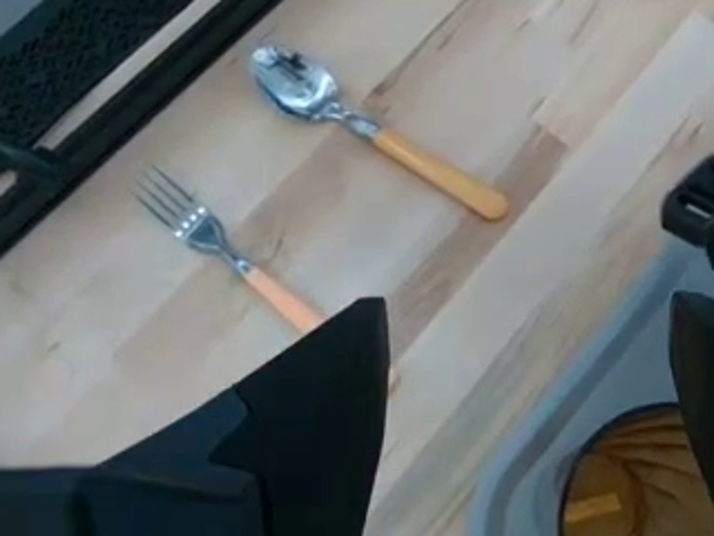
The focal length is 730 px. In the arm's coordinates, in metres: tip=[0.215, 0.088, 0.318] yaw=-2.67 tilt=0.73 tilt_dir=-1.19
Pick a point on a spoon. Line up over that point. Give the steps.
Spoon: at (293, 81)
Spot straight below the gripper: (435, 446)
Error right in the picture ~ -0.097 m
Error up in the picture ~ 0.226 m
Picture right, in the arm's axes = (cos(yaw), sin(yaw)) = (cos(-2.67), sin(-2.67)) = (-0.891, -0.454)
Picture up, in the arm's axes = (-sin(yaw), cos(yaw)) = (0.454, -0.891)
Move = error right * picture right + error up * picture up = -0.097 * (-0.891, -0.454) + 0.226 * (0.454, -0.891) = (0.189, -0.157) m
Target = tip + move = (0.215, 0.088) + (0.189, -0.157) = (0.404, -0.069) m
Distance to move = sqrt(0.189**2 + (-0.157)**2) = 0.246 m
Already lined up (within 0.02 m)? 0.246 >= 0.02, so no
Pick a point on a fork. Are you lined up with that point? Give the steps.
Fork: at (166, 197)
Spot straight below the gripper: (435, 446)
Error right in the picture ~ -0.174 m
Error up in the picture ~ 0.150 m
Picture right, in the arm's axes = (cos(yaw), sin(yaw)) = (cos(-2.67), sin(-2.67)) = (-0.891, -0.454)
Picture up, in the arm's axes = (-sin(yaw), cos(yaw)) = (0.454, -0.891)
Move = error right * picture right + error up * picture up = -0.174 * (-0.891, -0.454) + 0.150 * (0.454, -0.891) = (0.223, -0.055) m
Target = tip + move = (0.215, 0.088) + (0.223, -0.055) = (0.438, 0.033) m
Distance to move = sqrt(0.223**2 + (-0.055)**2) = 0.230 m
Lined up (within 0.02 m)? 0.230 >= 0.02, so no
